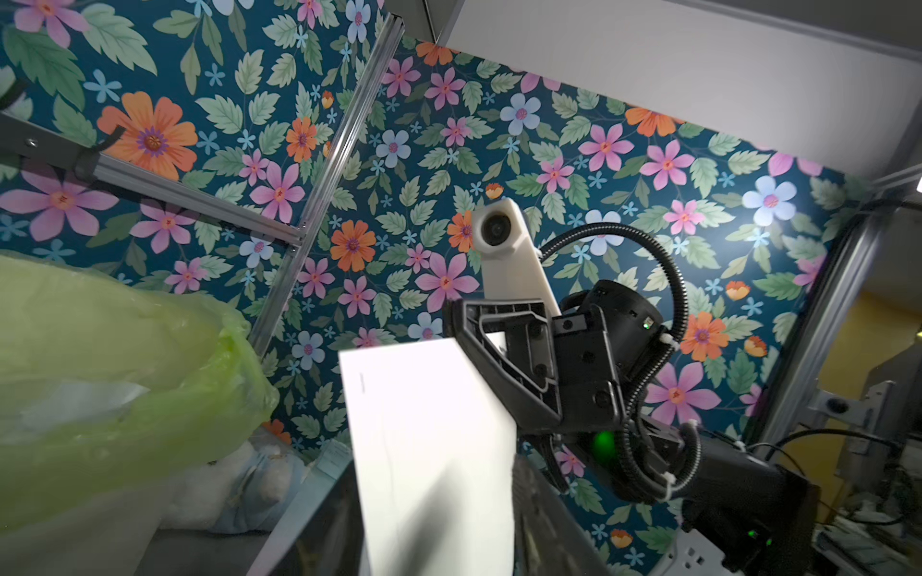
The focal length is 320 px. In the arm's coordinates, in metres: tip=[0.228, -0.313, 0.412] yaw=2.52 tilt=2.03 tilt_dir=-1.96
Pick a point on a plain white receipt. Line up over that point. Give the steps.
Plain white receipt: at (429, 448)
Where the gripper would land: (436, 493)
Error right in the picture ≈ -0.007 m
Error up in the picture ≈ 0.004 m
Picture right, in the arm's axes = (cos(yaw), sin(yaw)) = (cos(2.52), sin(2.52)) = (-0.813, 0.582)
Picture up, in the arm's axes = (-sin(yaw), cos(yaw)) = (-0.582, -0.813)
Move = error right · picture right + error up · picture up = -0.007 · (-0.813, 0.582) + 0.004 · (-0.582, -0.813) = (0.003, -0.007) m
Target = tip + move = (0.228, -0.313) + (0.003, -0.007) = (0.231, -0.320) m
Length of the move = √(0.003² + (-0.007)²) = 0.008 m
Already lined up (within 0.02 m)? 0.008 < 0.02, so yes
